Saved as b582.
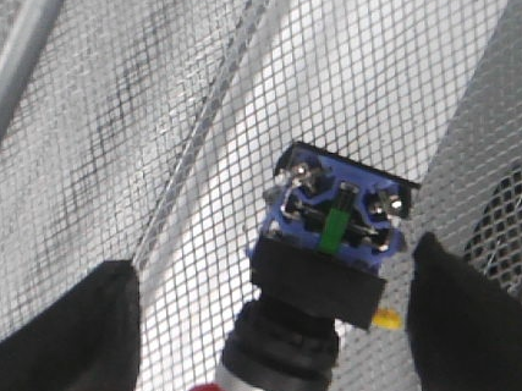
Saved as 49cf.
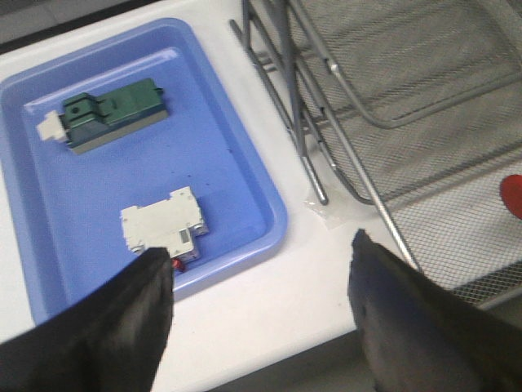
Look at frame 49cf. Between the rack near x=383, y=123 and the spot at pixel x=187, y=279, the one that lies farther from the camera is the spot at pixel x=187, y=279.
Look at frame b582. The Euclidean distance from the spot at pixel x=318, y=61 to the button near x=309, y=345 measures 148 mm.
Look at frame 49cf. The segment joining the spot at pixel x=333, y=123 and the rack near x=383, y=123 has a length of 49 mm.
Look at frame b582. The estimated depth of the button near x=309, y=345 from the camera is 155 mm.
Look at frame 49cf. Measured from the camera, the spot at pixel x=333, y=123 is 323 mm away.
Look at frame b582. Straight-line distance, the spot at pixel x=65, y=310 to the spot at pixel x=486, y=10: 229 mm.
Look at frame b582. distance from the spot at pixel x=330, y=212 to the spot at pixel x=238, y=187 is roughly 126 mm
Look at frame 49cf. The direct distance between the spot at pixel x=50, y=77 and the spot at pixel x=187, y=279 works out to 308 mm.
